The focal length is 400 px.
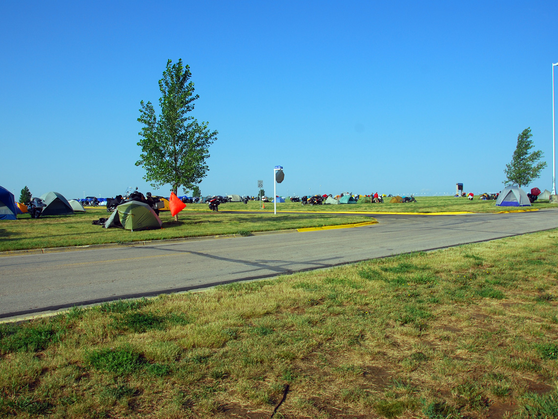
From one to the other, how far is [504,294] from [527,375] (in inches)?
114

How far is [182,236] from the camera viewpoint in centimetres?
1542

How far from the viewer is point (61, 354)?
12.7 ft

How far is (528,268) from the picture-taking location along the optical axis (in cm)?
791

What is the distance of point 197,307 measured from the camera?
538cm

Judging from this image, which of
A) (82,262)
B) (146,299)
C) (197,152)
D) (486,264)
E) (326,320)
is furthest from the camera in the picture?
(197,152)

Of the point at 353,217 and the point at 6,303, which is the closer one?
the point at 6,303

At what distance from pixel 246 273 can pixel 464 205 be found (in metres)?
38.7

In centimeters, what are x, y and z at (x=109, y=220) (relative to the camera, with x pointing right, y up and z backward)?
(-800, -53, -1890)

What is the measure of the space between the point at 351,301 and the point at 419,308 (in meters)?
0.91

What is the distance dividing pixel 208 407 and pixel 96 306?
3.12 metres

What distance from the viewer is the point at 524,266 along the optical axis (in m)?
8.17

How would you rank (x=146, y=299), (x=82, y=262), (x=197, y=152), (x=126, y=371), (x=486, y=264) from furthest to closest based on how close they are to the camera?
(x=197, y=152), (x=82, y=262), (x=486, y=264), (x=146, y=299), (x=126, y=371)

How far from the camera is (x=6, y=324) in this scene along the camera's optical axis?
188 inches

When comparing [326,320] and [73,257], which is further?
[73,257]

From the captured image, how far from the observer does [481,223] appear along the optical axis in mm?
20540

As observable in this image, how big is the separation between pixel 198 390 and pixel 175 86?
2066cm

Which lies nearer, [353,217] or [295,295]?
[295,295]

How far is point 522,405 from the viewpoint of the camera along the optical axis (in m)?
3.06

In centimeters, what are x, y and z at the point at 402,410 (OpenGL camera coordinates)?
(92, -150, -301)

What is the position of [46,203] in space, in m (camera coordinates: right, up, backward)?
(-18.84, 0.47, -32.32)

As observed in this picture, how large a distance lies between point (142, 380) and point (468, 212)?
108 ft

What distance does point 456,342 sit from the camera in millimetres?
4286
